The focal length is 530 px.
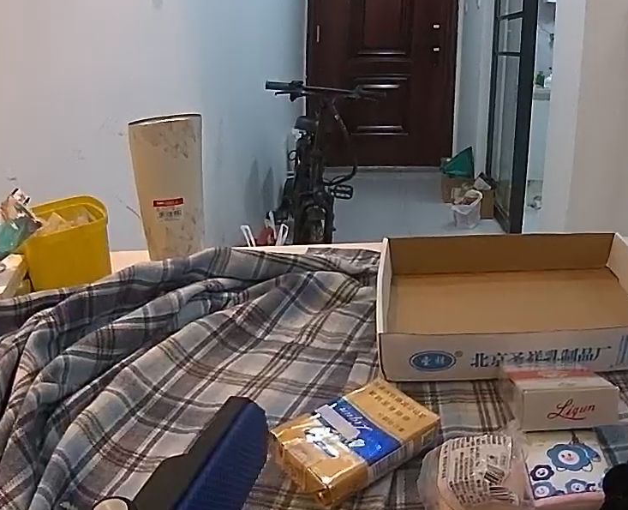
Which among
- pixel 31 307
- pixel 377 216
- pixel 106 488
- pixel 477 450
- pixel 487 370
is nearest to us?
pixel 477 450

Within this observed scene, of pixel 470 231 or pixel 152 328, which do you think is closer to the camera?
pixel 152 328

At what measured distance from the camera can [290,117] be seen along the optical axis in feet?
11.438

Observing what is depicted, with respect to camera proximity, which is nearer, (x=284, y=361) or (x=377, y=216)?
(x=284, y=361)

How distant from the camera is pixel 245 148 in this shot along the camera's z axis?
2460 mm

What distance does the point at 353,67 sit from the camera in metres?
4.061

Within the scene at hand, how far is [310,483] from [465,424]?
11.5cm

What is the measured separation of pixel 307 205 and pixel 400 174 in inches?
85.17

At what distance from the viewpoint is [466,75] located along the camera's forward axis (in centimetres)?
364.6

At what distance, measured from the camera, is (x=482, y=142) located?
129.32 inches

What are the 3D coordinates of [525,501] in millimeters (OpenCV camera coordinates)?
(90, 113, 206)

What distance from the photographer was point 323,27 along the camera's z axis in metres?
3.969

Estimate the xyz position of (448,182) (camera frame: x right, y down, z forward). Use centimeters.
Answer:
(87.1, -48.0, 334.7)

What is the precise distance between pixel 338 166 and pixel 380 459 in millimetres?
4098

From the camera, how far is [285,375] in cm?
38.2

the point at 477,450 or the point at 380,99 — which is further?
the point at 380,99

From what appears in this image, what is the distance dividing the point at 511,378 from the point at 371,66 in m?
4.080

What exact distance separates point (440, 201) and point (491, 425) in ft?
10.414

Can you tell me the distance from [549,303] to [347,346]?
187mm

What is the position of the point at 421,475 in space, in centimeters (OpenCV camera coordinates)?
(5.0, 11.1, 24.6)

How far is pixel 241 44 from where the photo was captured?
2.234 m

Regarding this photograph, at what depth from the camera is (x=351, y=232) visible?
294.2 centimetres

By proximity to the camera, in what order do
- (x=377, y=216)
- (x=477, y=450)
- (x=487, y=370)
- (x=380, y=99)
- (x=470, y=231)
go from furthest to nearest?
(x=380, y=99), (x=377, y=216), (x=470, y=231), (x=487, y=370), (x=477, y=450)
